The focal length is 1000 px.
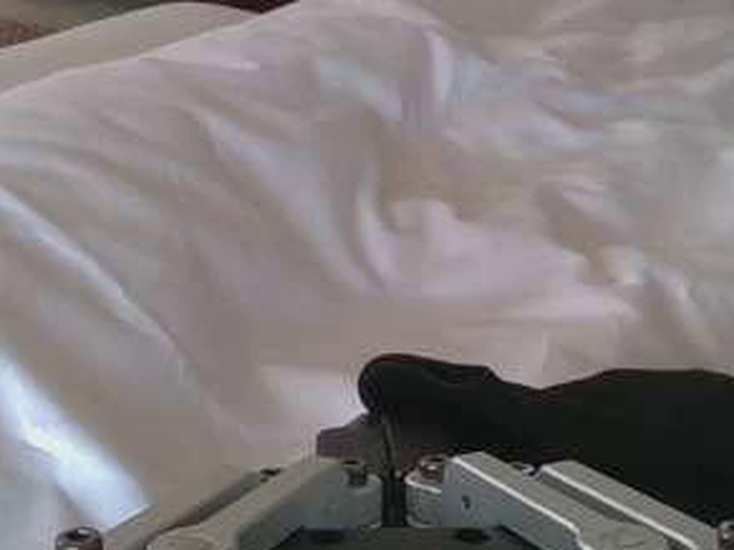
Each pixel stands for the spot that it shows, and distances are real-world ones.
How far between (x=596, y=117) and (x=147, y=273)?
437 mm

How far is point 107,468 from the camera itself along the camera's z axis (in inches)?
9.68

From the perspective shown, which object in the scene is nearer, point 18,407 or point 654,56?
point 18,407

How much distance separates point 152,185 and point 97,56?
0.930 metres

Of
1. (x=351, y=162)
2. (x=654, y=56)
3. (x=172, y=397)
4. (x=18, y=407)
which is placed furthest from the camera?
(x=654, y=56)

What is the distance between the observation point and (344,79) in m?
0.555

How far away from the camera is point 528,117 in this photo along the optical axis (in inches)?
25.06

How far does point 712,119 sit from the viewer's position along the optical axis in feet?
2.364

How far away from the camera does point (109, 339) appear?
0.900ft

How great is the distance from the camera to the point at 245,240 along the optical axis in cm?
36.1

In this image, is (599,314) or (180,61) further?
(180,61)

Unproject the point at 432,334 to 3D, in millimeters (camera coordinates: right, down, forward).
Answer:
(24, 22, 376)

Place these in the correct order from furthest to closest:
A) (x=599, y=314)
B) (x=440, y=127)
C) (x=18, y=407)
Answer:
(x=440, y=127), (x=599, y=314), (x=18, y=407)

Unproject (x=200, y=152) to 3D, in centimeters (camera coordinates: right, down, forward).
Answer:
(-6.4, -4.7, 37.9)

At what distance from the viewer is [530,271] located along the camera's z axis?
0.419 metres

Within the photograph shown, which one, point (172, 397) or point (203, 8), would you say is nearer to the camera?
point (172, 397)

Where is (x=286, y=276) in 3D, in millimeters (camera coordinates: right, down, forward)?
(-31, 0, 373)

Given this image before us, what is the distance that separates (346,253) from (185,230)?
10.1 cm

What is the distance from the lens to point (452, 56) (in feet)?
2.152

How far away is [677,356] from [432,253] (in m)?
0.118

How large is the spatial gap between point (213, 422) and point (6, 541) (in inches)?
3.28

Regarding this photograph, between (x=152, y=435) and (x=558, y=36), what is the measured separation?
0.750m

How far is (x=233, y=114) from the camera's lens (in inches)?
16.56
